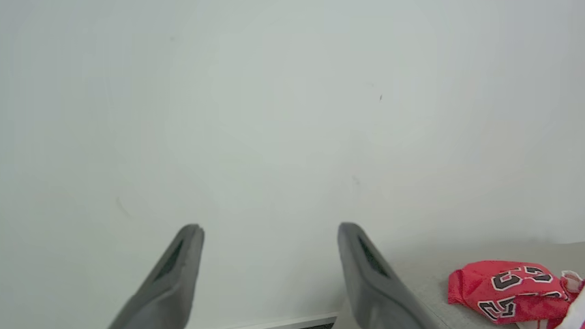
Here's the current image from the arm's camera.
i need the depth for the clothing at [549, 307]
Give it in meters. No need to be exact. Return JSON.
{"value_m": 0.47}
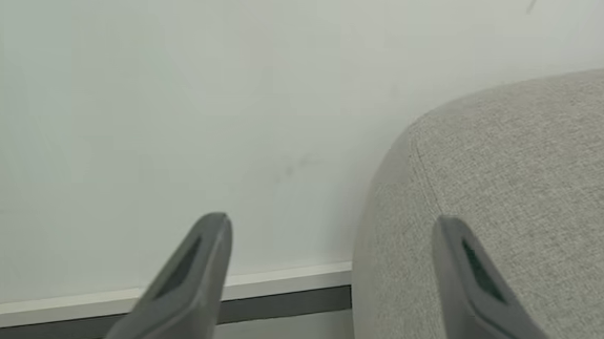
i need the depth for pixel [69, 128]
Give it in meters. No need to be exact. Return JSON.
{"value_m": 0.48}
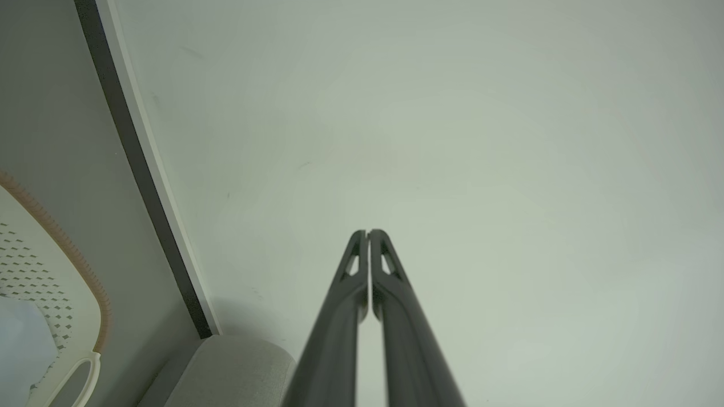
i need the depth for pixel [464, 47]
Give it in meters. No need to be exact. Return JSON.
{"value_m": 0.48}
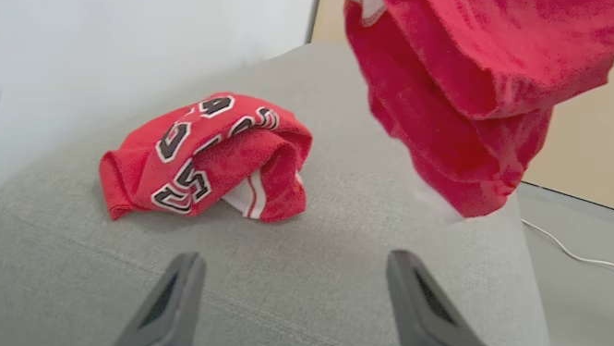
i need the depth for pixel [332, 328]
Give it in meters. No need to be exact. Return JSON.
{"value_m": 0.34}
